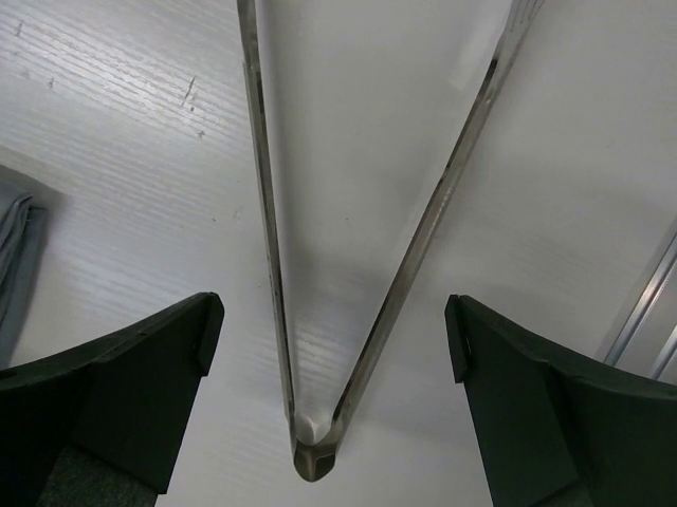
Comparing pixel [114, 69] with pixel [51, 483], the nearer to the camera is pixel [51, 483].
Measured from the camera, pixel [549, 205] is 19.7 centimeters away.
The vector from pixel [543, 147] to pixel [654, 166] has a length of 5.7 centimeters.
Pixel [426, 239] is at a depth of 19.7 centimeters.
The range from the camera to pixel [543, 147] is 19.0 centimeters.
